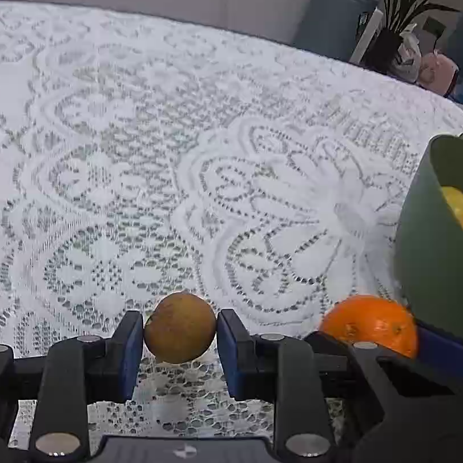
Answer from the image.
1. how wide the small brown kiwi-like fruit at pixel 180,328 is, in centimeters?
2.3 centimeters
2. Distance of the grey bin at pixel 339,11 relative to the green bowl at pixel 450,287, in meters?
1.533 meters
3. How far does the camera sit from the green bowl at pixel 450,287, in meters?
0.197 meters
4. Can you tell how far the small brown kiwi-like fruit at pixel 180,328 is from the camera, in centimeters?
14.3 centimeters
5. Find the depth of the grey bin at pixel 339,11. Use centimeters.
140.9 centimeters
